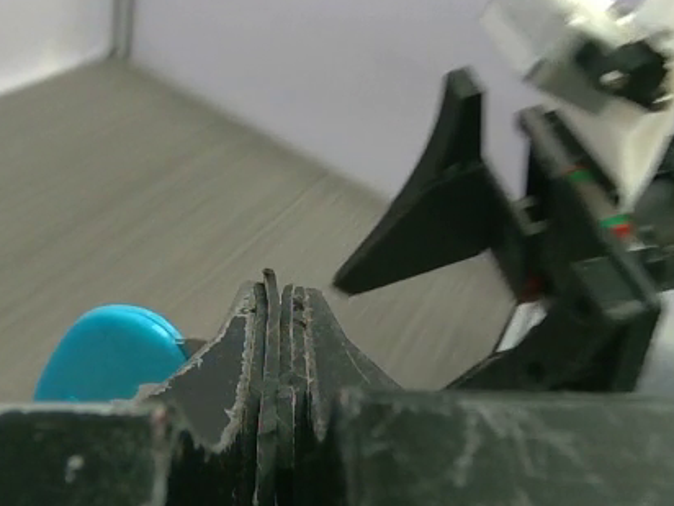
- camera to point <35, 295> distance pls
In inches, please.
- 23.4 inches
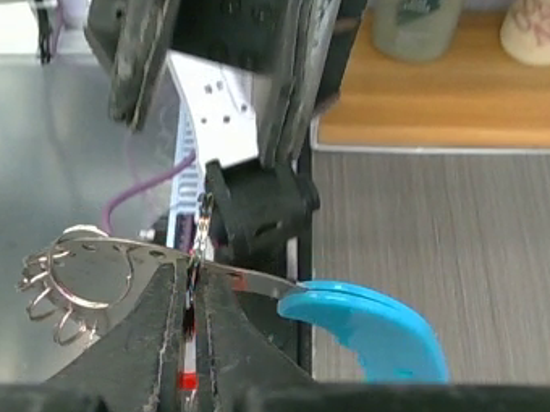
- camera to point <353, 228> distance pls
In inches, please.
- 24.8 inches
